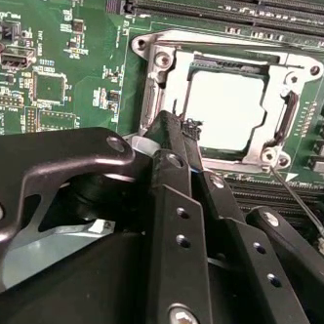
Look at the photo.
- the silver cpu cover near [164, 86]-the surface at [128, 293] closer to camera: surface at [128, 293]
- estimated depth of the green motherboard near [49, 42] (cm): 19
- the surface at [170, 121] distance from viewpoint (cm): 17
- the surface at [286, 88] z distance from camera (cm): 21
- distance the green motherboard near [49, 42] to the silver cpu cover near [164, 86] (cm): 6
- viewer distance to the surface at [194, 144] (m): 0.16
